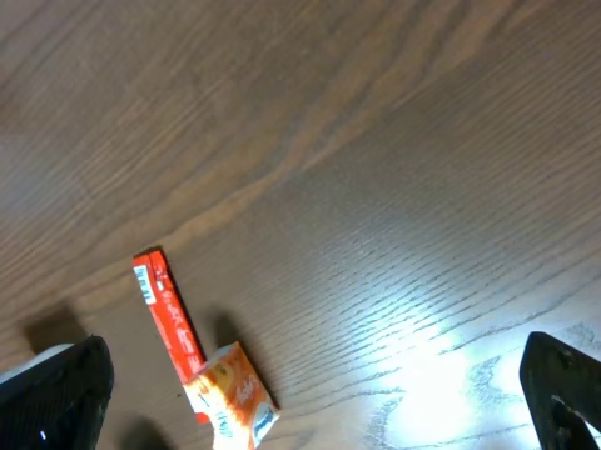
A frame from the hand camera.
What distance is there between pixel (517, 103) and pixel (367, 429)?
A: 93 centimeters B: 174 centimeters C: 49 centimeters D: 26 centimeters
D: 26 centimeters
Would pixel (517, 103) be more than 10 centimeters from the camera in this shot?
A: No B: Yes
B: Yes
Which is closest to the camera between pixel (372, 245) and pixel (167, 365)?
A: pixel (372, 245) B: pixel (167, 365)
A: pixel (372, 245)
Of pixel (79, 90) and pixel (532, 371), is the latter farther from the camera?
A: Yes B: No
B: No
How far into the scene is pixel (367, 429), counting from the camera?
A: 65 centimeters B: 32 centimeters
B: 32 centimeters
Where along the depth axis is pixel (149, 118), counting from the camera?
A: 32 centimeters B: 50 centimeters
A: 32 centimeters
